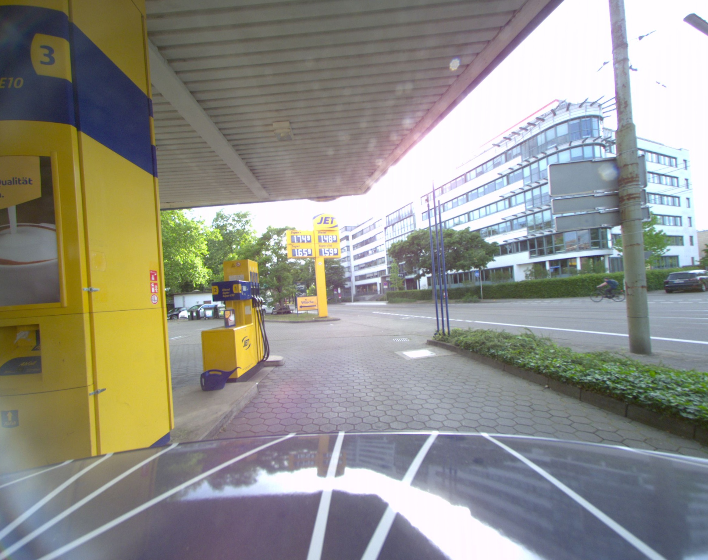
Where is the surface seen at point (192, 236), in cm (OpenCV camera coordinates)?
(-2136, -570, 3607)

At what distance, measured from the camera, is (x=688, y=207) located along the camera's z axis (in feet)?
159

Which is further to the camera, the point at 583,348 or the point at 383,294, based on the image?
the point at 383,294

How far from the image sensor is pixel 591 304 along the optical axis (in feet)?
64.3

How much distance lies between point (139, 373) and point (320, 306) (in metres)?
18.4

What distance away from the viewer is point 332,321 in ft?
62.2

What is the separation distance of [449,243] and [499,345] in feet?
86.5

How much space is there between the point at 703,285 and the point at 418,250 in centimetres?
2274

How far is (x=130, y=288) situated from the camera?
2338 mm

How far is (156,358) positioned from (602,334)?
1248 centimetres

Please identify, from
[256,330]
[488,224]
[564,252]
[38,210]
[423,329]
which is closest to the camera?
[38,210]

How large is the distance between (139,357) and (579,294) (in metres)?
31.5

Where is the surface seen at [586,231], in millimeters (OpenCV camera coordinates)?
(5241, -1073, 6560)

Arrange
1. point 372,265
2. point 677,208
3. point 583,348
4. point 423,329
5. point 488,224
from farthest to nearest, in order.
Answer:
point 372,265 > point 677,208 > point 488,224 > point 423,329 > point 583,348

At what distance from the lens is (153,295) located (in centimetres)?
260

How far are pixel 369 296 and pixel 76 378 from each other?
2576 inches

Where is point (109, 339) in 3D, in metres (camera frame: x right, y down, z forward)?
(-1.91, 0.46, 2.07)

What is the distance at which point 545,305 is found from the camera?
844 inches

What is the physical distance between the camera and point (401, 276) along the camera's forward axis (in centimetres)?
5933

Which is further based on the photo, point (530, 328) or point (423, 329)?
point (423, 329)

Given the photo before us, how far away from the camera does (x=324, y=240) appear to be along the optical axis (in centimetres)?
2113

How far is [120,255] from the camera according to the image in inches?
89.2
